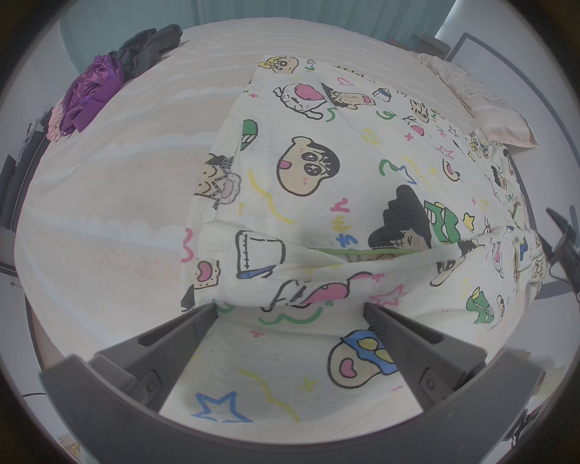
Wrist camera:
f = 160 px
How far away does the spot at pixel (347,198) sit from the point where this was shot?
approximately 0.092 metres
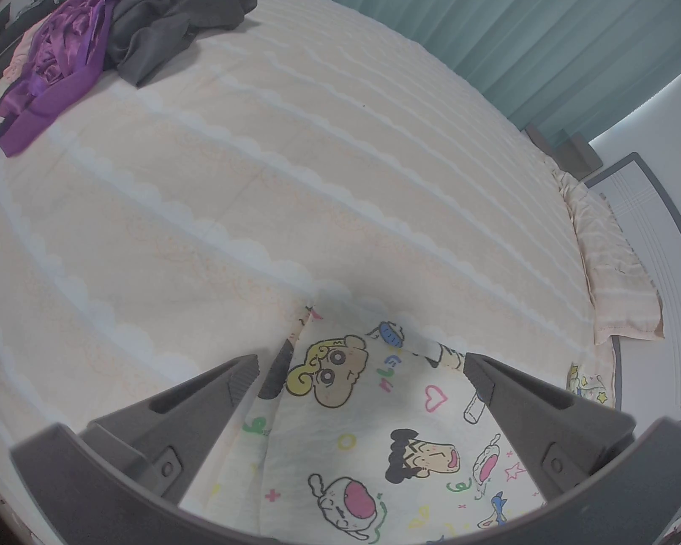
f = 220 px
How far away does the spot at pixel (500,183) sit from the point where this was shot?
approximately 0.309 metres
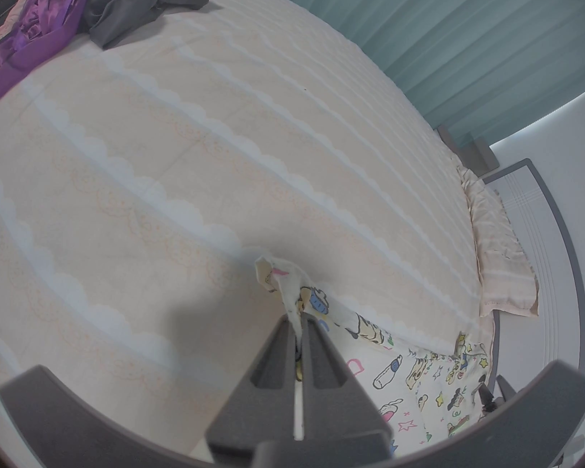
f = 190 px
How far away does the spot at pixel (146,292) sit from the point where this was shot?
approximately 0.086 metres
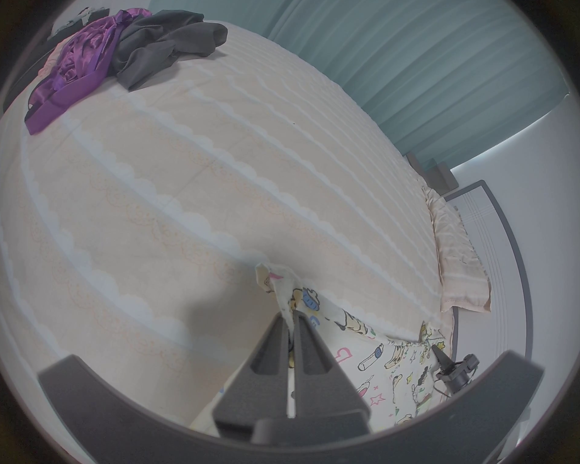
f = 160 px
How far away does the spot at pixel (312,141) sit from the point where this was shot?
approximately 0.249 metres
